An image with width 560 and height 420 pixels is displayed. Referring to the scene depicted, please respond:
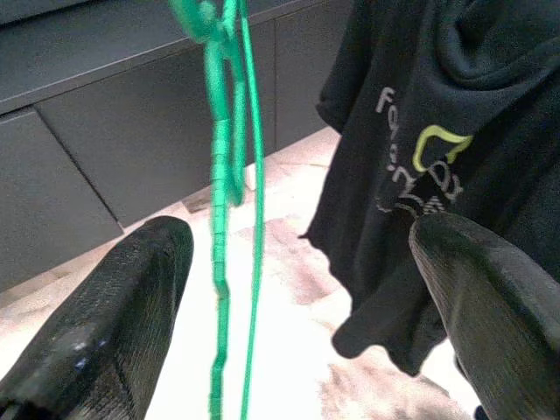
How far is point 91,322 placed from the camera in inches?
2.28

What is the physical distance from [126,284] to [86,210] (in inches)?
25.64

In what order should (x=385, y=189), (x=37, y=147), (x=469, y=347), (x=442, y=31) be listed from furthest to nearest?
(x=37, y=147)
(x=385, y=189)
(x=442, y=31)
(x=469, y=347)

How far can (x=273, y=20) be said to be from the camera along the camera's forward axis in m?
0.564

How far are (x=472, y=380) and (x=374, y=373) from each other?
811mm

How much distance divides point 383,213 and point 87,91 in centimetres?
41.6

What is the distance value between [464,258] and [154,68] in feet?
1.725

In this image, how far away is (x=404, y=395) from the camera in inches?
30.59

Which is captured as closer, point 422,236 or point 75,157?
point 422,236

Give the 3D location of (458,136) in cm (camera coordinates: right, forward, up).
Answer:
(12.1, 24.5, 5.1)

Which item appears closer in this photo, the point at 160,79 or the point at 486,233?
the point at 486,233

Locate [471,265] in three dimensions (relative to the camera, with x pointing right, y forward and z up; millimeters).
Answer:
(39, 74, -12)

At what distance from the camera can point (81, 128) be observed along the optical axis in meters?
0.505

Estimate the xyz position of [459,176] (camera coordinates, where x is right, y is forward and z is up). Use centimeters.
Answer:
(14.0, 28.2, 2.7)

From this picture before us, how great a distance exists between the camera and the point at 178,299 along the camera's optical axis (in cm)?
8.5

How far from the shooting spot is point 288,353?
816 millimetres

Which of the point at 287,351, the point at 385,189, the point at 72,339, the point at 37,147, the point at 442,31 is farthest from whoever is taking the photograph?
the point at 287,351

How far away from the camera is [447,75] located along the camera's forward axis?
0.232m

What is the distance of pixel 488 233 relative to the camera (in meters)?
0.079

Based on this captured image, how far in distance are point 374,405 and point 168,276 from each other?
0.830m

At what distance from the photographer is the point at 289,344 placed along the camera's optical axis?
0.827 meters

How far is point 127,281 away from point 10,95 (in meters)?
0.523

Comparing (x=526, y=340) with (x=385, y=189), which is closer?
(x=526, y=340)
